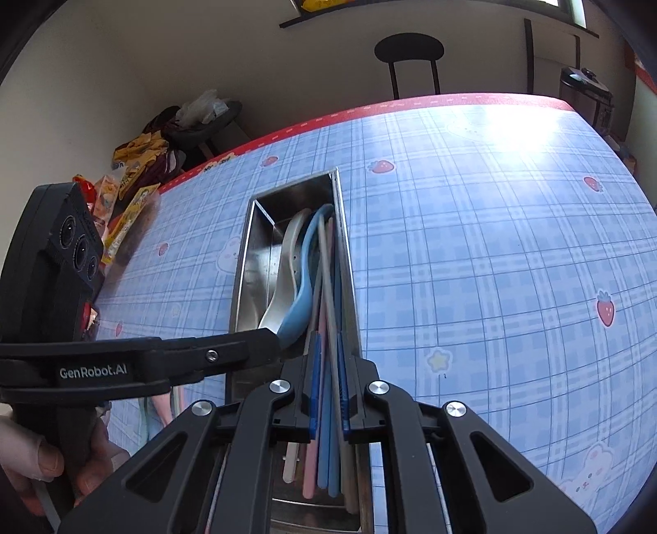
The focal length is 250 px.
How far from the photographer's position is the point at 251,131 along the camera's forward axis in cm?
105.5

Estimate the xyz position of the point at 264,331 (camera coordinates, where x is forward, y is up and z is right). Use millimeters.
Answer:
(143, -34, -37)

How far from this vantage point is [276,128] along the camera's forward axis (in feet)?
3.52

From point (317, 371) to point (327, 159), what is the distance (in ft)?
0.93

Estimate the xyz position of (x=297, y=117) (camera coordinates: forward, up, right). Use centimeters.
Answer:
(101.9, 73.4, -14.1)

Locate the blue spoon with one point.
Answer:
[302, 304]

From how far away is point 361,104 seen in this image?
952 mm

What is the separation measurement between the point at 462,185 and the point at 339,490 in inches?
10.95

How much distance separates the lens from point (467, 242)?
18.6 centimetres

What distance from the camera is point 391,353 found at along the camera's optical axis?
0.17 m

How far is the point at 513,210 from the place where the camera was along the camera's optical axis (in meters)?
0.18

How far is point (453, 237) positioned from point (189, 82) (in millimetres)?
1306

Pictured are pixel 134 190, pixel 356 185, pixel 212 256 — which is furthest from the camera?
pixel 134 190

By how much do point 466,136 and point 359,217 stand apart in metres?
0.18

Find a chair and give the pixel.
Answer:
(409, 54)

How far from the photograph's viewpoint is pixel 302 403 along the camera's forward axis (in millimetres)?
74

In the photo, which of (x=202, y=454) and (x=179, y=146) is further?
(x=179, y=146)

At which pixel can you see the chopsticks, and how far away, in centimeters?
(329, 279), 17.7 centimeters

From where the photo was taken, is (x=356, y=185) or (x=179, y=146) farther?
(x=179, y=146)

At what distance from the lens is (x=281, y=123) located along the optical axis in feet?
3.43
